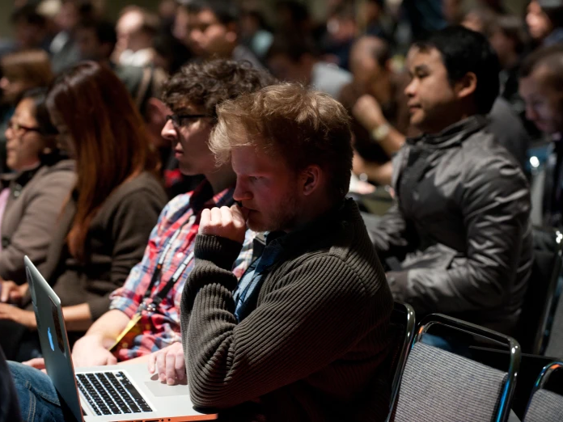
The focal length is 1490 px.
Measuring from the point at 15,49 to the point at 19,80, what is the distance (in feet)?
18.2

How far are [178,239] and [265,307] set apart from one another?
139cm

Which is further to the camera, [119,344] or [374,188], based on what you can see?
[374,188]

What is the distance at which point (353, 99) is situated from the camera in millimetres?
10388

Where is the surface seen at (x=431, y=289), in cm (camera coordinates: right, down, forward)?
(51, 27, 508)

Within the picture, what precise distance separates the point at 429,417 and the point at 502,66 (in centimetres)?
872

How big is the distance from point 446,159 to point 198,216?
3.49 ft

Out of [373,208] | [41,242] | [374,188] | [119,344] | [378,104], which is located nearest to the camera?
[119,344]

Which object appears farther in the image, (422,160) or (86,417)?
(422,160)

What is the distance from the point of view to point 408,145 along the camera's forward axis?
5.81 m

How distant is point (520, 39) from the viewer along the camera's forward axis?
1219 cm

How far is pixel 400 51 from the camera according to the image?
15353 millimetres

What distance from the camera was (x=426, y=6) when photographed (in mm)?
14203

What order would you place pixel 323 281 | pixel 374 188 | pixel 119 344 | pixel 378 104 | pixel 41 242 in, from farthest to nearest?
1. pixel 378 104
2. pixel 374 188
3. pixel 41 242
4. pixel 119 344
5. pixel 323 281

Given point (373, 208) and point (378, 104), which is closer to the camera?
point (373, 208)

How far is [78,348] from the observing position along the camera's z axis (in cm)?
476

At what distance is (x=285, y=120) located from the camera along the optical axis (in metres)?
3.51

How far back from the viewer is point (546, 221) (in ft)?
25.3

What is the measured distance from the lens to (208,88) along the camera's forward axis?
4.65 meters

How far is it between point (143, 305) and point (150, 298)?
3cm

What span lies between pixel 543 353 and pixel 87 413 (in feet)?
7.36

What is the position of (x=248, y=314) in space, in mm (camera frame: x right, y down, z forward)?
(-80, 253, 3673)

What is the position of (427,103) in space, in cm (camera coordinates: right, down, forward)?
(55, -40, 562)
